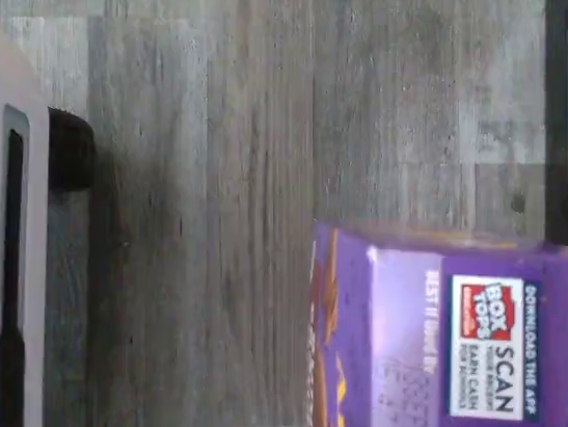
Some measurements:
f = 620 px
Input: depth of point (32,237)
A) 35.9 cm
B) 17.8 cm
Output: A)
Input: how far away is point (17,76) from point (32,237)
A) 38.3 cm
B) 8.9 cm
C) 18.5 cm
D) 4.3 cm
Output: B)
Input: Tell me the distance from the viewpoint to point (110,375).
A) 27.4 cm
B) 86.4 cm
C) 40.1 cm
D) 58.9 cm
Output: D)
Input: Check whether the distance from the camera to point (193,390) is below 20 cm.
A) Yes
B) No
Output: B)
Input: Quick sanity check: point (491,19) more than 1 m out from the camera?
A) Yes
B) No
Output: B)
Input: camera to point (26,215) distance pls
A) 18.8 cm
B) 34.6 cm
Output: B)
